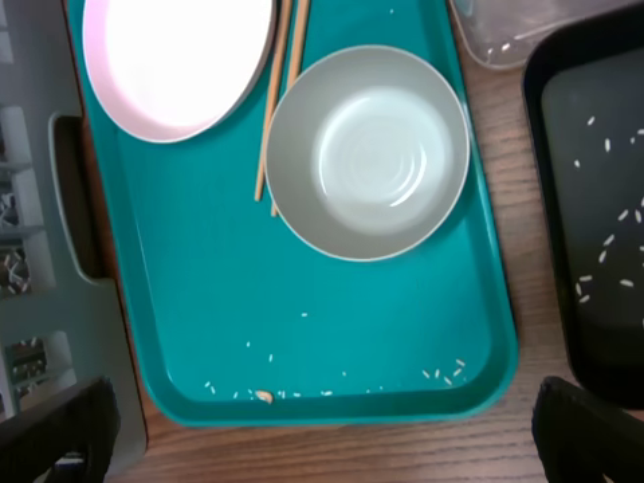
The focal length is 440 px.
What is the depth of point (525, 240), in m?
0.26
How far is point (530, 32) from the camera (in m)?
0.24
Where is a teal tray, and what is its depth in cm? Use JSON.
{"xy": [263, 315], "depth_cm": 33.2}
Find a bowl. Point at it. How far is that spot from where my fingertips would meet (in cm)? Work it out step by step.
Where the fingertips would meet: pixel (322, 399), depth ≈ 9.5 cm
Bowl: pixel (370, 136), depth ≈ 28.3 cm
Ahead = object depth − fingertip depth = 28.3 − 9.5 = 18.8 cm
Right of the fingertips ≈ 3.1 cm
Down from the fingertips ≈ -10.2 cm
Straight-line distance = √(ahead² + right² + down²) = √(18.8² + 3.1² + (-10.2)²) = 21.6 cm
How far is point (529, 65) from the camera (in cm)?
21.3
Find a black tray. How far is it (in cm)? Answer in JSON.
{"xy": [632, 47], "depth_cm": 22.4}
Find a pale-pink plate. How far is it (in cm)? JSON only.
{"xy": [176, 52], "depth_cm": 34.8}
